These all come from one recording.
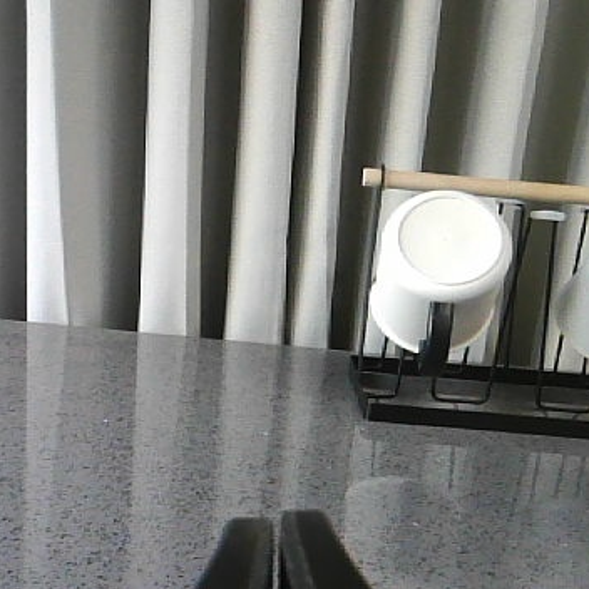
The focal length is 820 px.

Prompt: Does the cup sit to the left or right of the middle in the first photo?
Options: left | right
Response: right

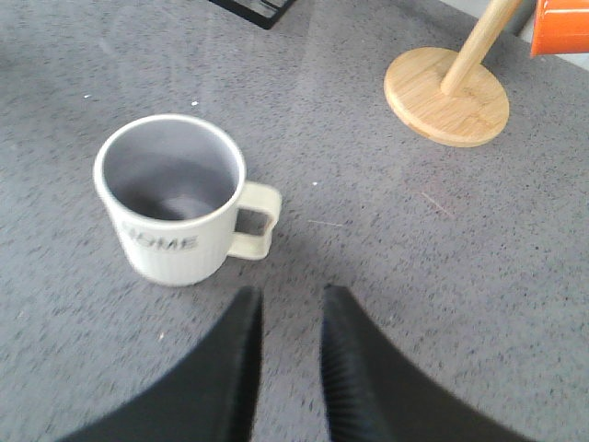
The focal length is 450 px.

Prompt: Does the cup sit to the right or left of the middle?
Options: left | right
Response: left

